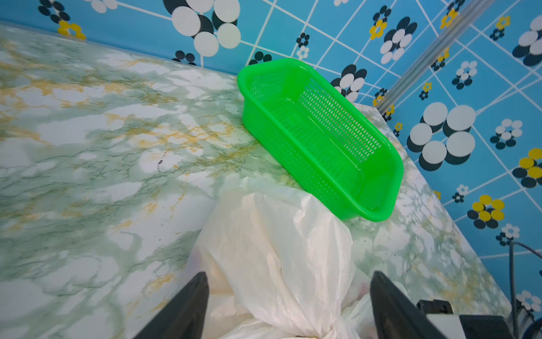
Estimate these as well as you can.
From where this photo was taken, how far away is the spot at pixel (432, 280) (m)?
0.436 m

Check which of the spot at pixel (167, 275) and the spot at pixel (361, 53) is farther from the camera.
the spot at pixel (361, 53)

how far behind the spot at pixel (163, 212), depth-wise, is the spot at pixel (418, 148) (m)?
0.435 m

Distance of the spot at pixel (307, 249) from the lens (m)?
0.203 m

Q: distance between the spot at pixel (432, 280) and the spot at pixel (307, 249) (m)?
0.425 m

